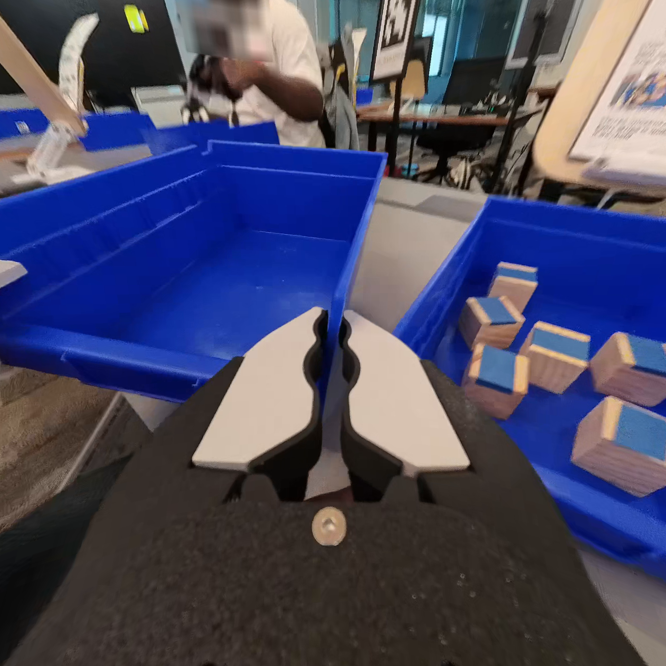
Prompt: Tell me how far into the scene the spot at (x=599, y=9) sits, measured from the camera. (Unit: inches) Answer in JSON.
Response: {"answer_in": 11.9}

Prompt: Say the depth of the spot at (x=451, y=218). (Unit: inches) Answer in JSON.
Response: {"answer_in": 21.6}

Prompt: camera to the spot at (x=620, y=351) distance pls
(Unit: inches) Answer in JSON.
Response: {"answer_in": 9.0}

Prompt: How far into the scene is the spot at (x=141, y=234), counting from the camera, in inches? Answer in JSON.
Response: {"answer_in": 9.9}

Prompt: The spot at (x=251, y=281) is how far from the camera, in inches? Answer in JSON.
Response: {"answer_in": 11.4}

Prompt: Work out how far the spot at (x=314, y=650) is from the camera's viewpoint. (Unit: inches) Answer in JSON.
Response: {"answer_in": 1.5}

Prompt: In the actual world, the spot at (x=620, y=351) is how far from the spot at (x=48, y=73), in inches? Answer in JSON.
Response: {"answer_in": 159.7}

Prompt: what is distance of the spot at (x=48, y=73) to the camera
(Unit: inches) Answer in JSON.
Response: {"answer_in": 93.0}

